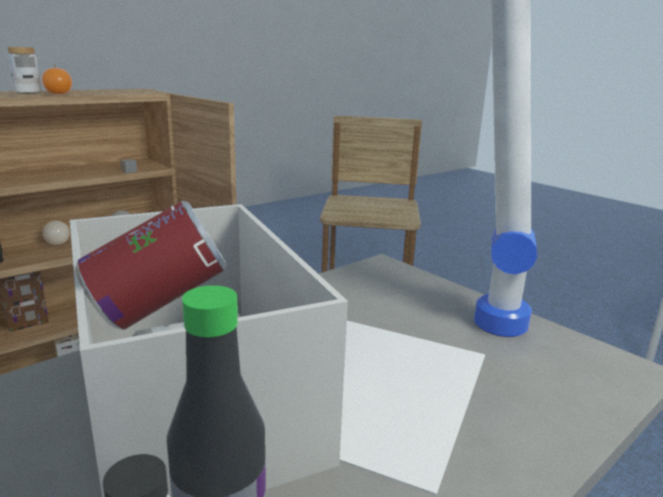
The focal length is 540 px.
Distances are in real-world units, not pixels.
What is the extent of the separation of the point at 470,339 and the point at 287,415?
1.166 feet

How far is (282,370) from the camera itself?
0.434m

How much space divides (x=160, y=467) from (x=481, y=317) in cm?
55.6

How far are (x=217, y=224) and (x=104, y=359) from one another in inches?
13.05

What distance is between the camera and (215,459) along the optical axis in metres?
0.306

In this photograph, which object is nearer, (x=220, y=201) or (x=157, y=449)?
(x=157, y=449)

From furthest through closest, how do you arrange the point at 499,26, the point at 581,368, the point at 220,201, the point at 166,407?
the point at 220,201, the point at 581,368, the point at 499,26, the point at 166,407

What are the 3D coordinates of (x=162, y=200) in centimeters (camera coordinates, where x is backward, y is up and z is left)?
(-159.8, 14.2, 50.5)

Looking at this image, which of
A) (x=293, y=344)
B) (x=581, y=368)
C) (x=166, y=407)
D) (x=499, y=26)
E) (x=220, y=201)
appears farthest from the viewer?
(x=220, y=201)

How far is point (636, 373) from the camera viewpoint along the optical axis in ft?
2.172

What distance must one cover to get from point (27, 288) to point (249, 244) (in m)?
1.038

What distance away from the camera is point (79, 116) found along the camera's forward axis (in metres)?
1.462

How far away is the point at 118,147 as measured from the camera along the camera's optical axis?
1.553 metres

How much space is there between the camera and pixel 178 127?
1.436 meters

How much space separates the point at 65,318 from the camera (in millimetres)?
1501

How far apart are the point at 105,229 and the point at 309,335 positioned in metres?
0.322

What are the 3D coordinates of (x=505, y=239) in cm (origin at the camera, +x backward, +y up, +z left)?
(-69.2, 1.1, -22.5)

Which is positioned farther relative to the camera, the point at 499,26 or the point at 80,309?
the point at 499,26

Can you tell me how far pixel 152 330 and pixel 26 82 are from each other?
100.2 centimetres

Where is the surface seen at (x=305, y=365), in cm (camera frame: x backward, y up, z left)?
(-44.2, -9.7, 2.2)

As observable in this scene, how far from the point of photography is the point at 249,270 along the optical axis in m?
0.675

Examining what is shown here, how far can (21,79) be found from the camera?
127.4 cm
